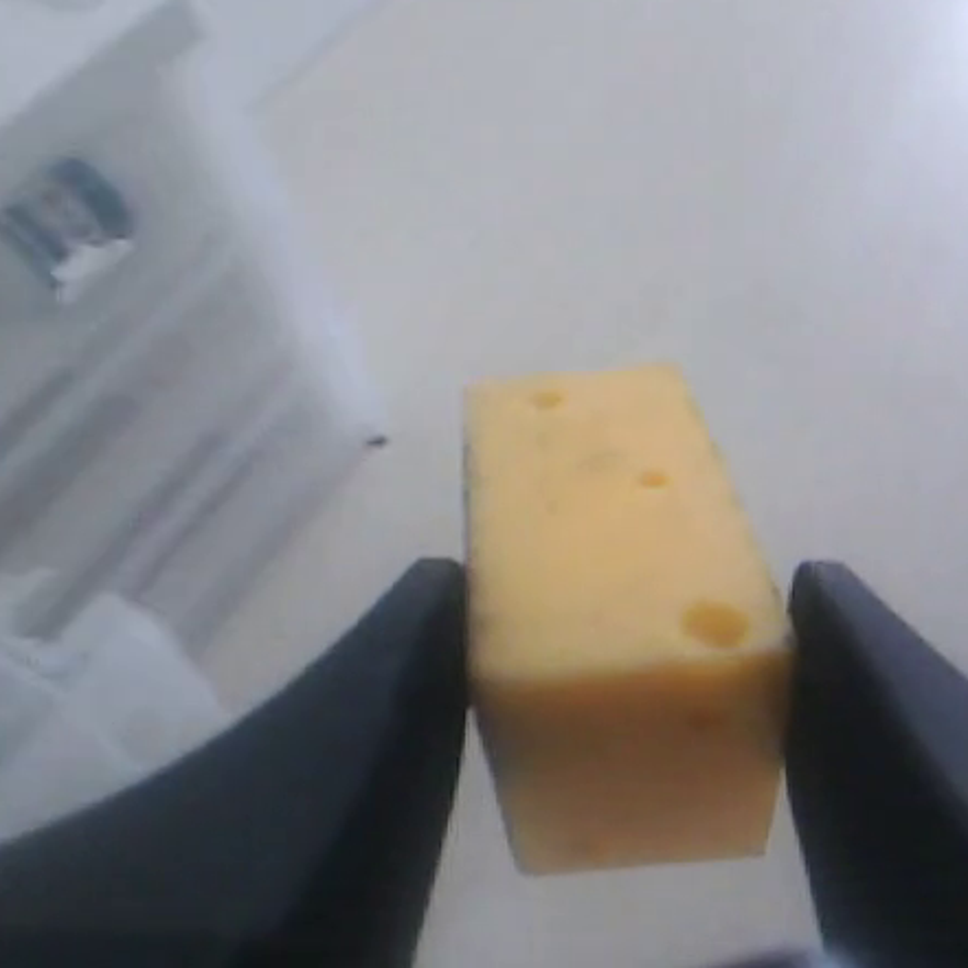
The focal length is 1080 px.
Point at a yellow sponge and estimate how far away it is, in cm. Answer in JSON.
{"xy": [620, 571], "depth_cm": 11.5}
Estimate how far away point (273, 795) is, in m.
0.069
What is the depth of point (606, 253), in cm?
60.9
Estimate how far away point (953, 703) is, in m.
0.087
